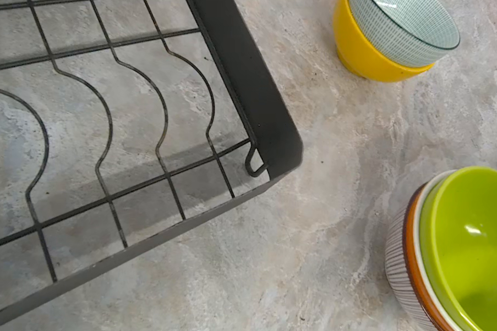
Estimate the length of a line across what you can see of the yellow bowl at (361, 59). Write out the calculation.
Real span ~ 8.5 cm
Opposite edges: (335, 6), (402, 80)
Span in the image = sqrt((402 - 335)**2 + (80 - 6)**2) = 100 px
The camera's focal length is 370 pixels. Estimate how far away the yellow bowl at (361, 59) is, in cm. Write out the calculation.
Depth = focal length * real span / span in the image = 370 * 8.5 / 100 = 31.4 cm
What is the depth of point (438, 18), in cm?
34.8
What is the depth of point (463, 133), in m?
0.41
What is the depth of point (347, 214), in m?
0.30
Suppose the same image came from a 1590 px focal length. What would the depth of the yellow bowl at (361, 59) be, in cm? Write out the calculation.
Depth = focal length * real span / span in the image = 1590 * 8.5 / 100 = 135.2 cm
